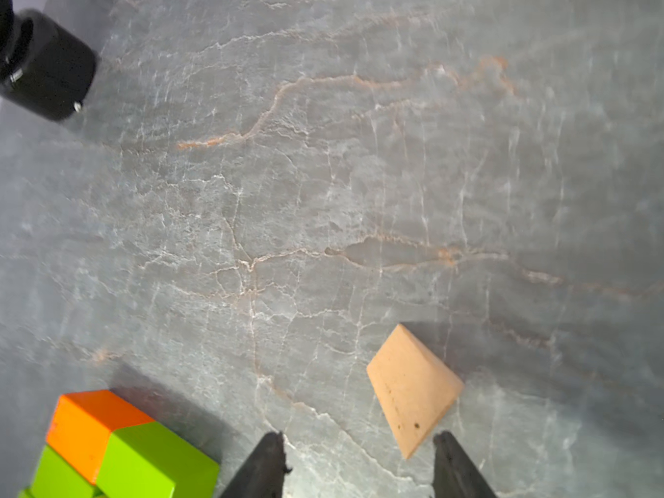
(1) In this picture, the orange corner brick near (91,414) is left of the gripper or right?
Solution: left
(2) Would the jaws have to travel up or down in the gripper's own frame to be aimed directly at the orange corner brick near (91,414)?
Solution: down
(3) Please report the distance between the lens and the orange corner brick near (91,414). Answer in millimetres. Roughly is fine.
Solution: 210 mm
